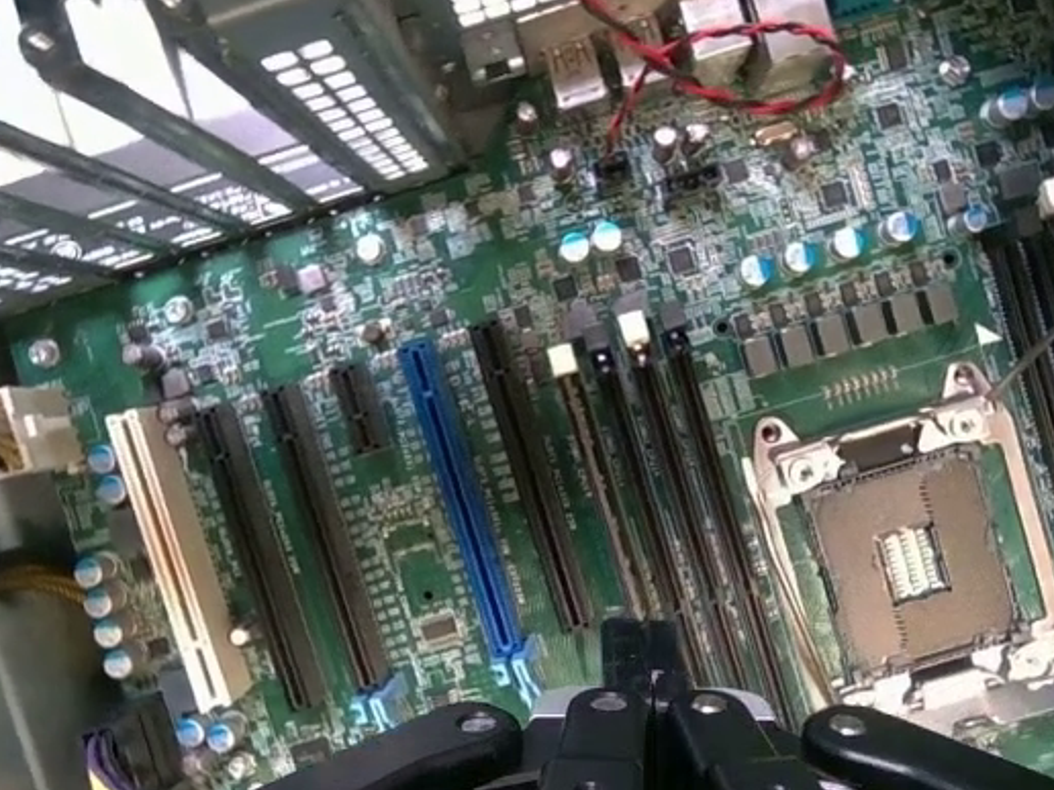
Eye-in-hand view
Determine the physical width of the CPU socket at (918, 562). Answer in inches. 3
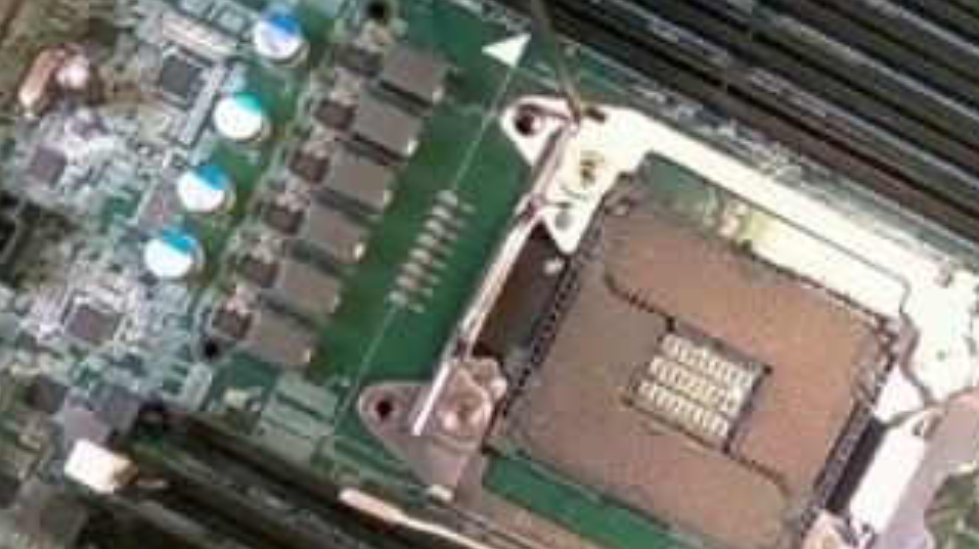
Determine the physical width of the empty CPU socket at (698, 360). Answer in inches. 2
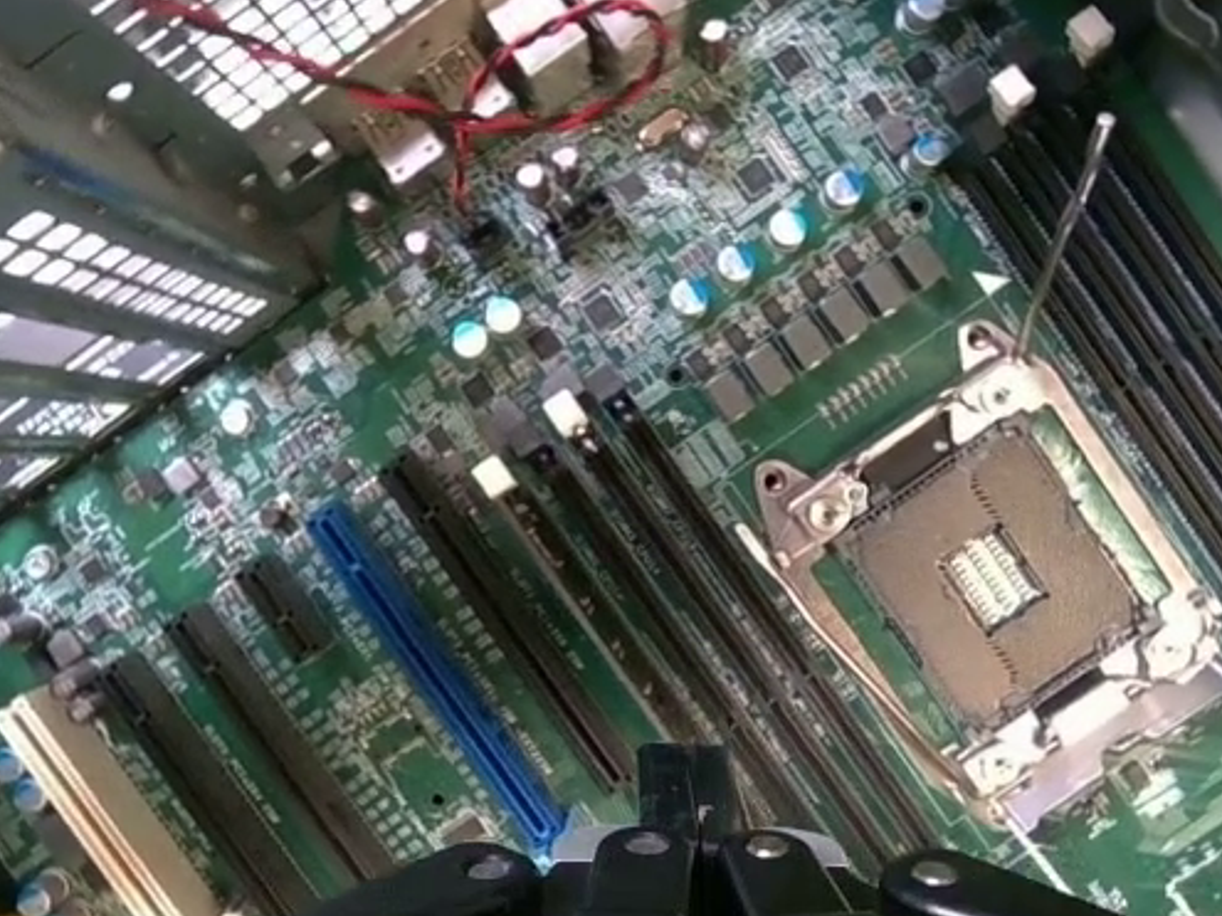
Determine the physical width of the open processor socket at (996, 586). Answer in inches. 3
